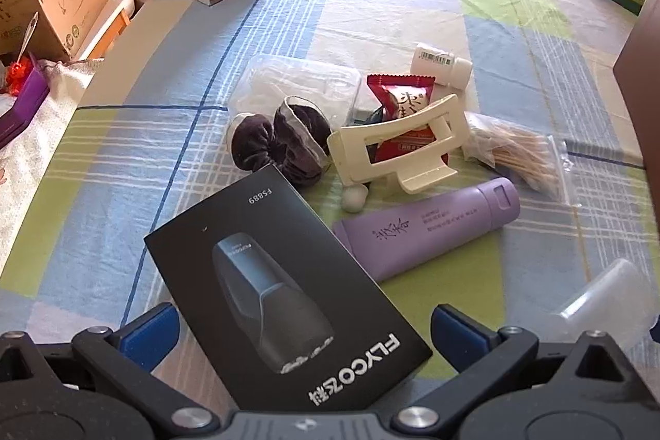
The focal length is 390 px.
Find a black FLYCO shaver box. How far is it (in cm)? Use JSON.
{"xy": [297, 331], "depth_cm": 15.3}
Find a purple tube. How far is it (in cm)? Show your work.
Location: (391, 240)
Edges: (422, 199), (436, 256)
Size in pixels = sqrt((436 - 422)^2 + (256 - 199)^2) = 59 px
Real size: about 3.3 cm
Distance = focal length * real size / size in pixels = 390 * 3.3 / 59 = 21.8 cm
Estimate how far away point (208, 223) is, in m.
0.181
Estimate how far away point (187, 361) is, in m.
0.188
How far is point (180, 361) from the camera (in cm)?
18.8
